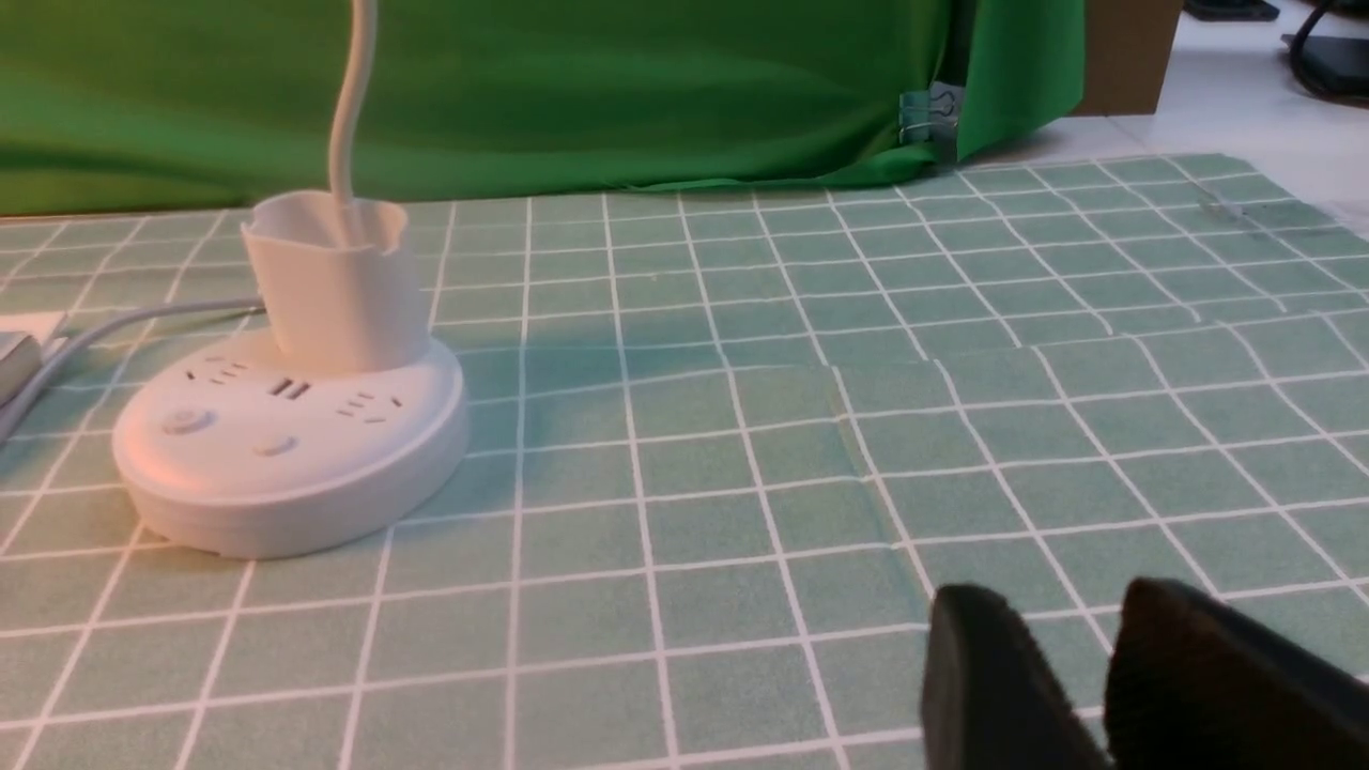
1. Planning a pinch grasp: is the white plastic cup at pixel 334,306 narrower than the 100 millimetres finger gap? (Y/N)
Y.
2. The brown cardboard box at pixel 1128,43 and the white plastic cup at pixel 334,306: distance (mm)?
629 millimetres.
